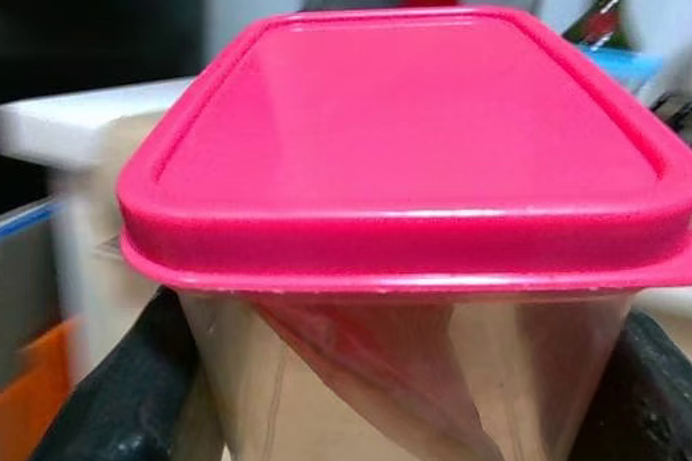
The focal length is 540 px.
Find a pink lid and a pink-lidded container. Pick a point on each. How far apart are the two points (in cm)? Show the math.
Pink lid: at (395, 150), depth: about 6.7 cm
Pink-lidded container: at (407, 214), depth: about 5.4 cm
Difference across the image: about 0.9 cm
Depth difference = 6.7 - 5.4 = 1.3 cm
Total distance = sqrt(difference across the image^2 + depth difference^2) = sqrt(0.9^2 + 1.3^2) = 1.6 cm
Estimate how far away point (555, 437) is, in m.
0.07
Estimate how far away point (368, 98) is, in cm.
8.3
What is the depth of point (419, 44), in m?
0.10
